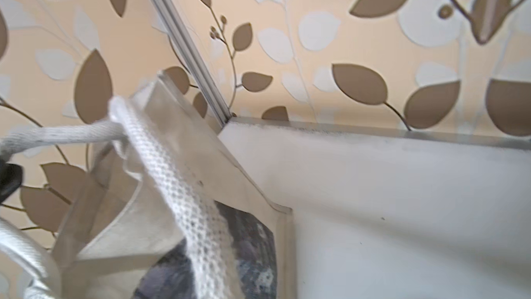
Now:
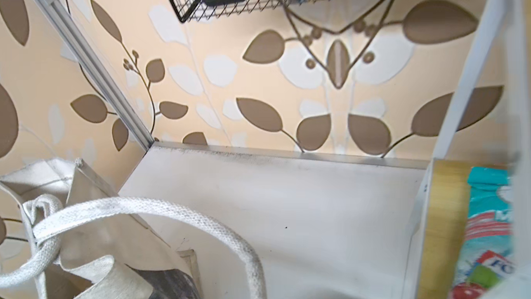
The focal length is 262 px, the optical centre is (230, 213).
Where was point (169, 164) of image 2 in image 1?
[245, 140]
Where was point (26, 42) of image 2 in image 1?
[124, 13]
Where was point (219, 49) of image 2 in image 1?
[321, 3]
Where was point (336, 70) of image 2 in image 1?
[485, 17]
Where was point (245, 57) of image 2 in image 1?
[353, 11]
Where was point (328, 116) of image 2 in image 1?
[456, 84]
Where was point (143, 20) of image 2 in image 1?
out of view
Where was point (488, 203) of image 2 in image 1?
out of view
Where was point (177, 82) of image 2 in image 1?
[264, 48]
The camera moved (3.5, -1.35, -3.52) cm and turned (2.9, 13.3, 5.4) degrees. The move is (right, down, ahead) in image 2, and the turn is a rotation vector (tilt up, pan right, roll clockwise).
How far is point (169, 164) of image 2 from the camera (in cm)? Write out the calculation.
Same point in image 1: (245, 140)
Lens distortion: small
Without the rotation = (245, 140) rotated by (-2.9, -13.3, -5.4) degrees = (178, 155)
Shift in x = 178 - 169 = 9 px, too small to triangulate
Estimated depth ≈ 72.6 cm
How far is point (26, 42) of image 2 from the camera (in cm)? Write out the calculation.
Same point in image 1: (124, 13)
Lens distortion: small, but non-square pixels can throw off triangulation
Estimated depth ≈ 56.9 cm
